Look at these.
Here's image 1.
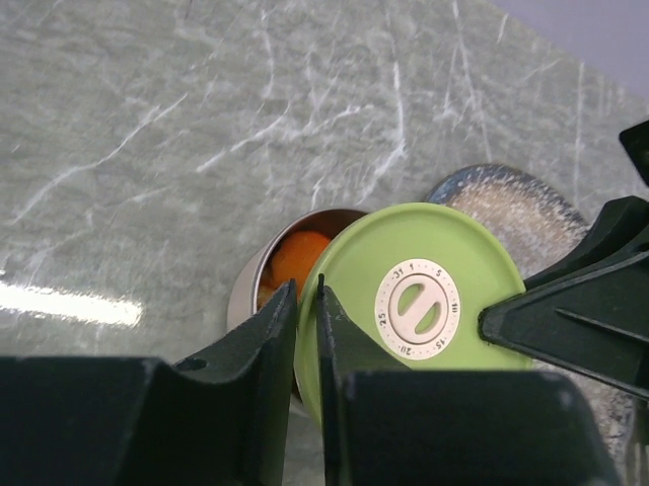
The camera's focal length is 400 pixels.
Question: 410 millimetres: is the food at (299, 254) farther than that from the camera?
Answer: no

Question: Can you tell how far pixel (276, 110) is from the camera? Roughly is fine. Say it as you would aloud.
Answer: two hundred ninety-nine millimetres

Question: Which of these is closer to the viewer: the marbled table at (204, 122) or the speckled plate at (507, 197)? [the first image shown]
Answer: the marbled table

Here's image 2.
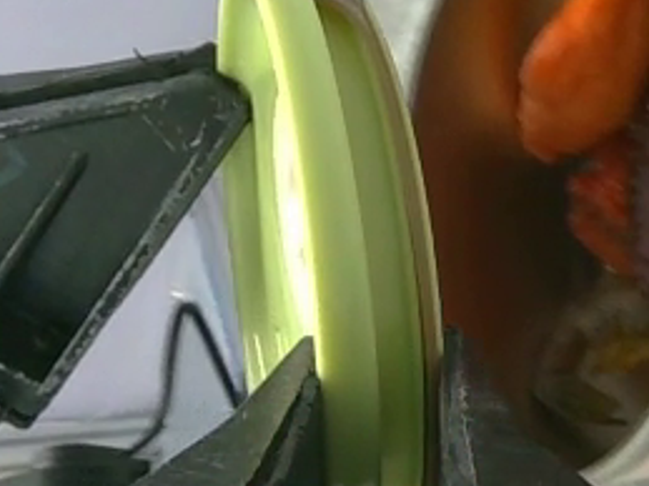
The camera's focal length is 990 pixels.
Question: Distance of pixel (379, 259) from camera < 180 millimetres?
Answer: yes

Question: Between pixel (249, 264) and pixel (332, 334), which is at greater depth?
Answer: pixel (249, 264)

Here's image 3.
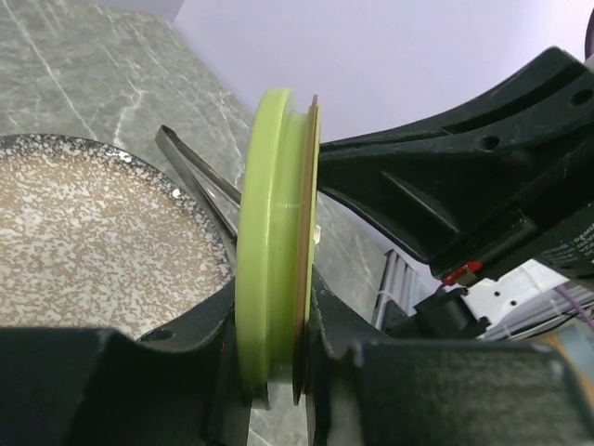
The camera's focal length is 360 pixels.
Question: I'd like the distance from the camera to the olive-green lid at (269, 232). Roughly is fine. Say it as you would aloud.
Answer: eighty-five millimetres

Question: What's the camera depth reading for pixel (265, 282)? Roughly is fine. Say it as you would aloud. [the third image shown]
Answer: eighty-four millimetres

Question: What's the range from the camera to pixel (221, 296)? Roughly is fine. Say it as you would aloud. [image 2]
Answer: six hundred fifty millimetres

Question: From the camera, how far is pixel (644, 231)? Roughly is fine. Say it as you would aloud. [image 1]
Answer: one hundred eighty-three millimetres

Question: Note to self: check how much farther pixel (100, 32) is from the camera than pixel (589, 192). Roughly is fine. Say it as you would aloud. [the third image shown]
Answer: four hundred twenty-five millimetres

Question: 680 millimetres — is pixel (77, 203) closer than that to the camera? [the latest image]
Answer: yes

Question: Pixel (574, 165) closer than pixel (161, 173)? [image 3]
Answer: yes

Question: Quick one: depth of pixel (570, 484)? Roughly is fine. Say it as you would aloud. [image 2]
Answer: eighty-six millimetres

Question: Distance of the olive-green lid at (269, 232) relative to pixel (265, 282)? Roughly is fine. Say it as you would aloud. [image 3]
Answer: twelve millimetres

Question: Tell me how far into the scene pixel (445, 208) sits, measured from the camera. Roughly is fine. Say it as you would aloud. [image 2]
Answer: two hundred forty millimetres

